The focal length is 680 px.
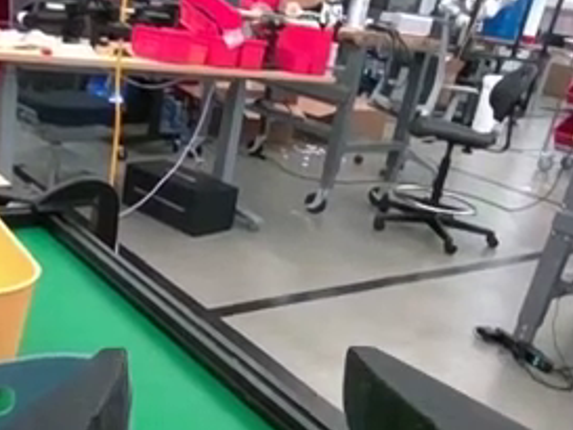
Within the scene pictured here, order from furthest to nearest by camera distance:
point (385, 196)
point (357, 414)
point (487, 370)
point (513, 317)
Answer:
point (385, 196)
point (513, 317)
point (487, 370)
point (357, 414)

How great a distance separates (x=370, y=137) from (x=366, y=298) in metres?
1.344

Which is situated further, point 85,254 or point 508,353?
point 508,353

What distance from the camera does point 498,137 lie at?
3592mm

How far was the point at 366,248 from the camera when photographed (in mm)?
3160

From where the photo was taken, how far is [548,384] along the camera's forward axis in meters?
2.358

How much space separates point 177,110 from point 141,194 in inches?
27.23

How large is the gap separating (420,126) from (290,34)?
1.005 metres

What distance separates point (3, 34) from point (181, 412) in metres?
2.295

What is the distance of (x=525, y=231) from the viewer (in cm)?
386.8

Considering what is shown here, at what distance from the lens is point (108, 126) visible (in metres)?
3.124

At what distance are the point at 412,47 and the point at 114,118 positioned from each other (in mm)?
1533

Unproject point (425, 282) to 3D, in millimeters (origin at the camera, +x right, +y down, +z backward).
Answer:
(557, 284, -2938)

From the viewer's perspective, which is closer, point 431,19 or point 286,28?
point 286,28

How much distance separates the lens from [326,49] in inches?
114.97

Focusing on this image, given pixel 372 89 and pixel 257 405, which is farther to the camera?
pixel 372 89

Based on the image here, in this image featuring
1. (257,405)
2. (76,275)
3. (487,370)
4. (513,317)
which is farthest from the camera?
(513,317)

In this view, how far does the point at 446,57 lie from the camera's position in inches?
148.19

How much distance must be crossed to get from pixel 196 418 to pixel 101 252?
0.207 meters

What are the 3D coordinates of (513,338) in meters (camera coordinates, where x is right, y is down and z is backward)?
(0.777, 0.439, -2.516)

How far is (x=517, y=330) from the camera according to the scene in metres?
2.518

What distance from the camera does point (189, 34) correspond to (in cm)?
261.1

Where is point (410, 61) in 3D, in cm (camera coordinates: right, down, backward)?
(61.4, -78.3, -370.9)
